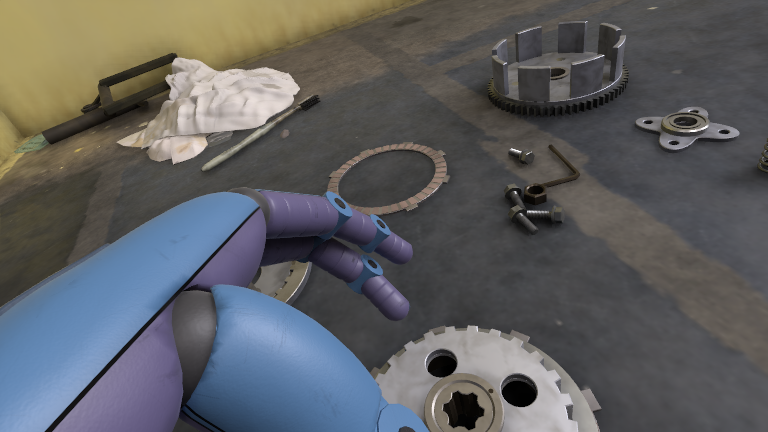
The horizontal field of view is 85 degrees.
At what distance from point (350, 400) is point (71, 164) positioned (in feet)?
2.287

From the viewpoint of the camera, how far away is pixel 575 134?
14.60 inches

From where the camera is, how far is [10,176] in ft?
2.072

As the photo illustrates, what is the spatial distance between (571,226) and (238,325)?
25.8 cm

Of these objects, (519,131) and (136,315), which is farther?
(519,131)

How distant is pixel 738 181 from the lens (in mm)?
283

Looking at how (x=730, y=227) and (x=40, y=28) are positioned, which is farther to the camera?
(x=40, y=28)

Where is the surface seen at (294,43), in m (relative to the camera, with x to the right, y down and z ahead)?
(-0.183, -0.353, 0.859)

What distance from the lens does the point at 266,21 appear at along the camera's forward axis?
83.1cm

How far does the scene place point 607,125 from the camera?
370mm

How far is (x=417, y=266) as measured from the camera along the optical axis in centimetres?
29.1

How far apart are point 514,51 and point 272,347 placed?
563 mm

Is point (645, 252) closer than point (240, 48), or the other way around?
point (645, 252)

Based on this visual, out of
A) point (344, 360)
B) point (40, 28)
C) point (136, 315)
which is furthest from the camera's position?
point (40, 28)

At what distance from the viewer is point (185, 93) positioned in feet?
2.157

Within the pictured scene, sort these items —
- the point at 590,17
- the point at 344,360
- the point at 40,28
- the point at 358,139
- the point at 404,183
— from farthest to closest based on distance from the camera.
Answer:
the point at 40,28 → the point at 590,17 → the point at 358,139 → the point at 404,183 → the point at 344,360

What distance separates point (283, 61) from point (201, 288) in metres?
0.760

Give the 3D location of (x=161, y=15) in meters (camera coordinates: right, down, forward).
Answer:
(-0.404, -0.364, 0.762)

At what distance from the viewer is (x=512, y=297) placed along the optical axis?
0.829ft

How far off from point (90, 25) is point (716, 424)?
95.2cm

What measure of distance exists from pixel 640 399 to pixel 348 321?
0.525ft

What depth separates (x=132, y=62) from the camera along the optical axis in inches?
30.75

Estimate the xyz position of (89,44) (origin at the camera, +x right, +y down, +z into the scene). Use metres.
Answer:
(-0.522, -0.304, 0.743)
